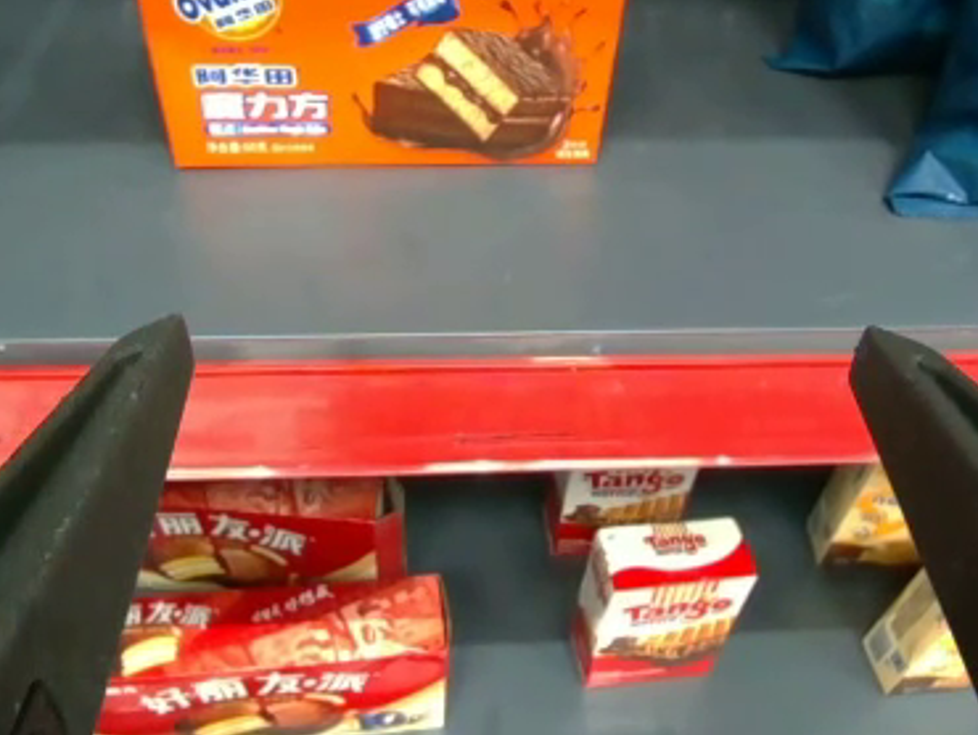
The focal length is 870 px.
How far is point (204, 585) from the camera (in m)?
0.605
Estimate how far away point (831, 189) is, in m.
0.356
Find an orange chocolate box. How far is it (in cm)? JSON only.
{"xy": [379, 33], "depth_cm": 30.2}
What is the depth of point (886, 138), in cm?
38.8
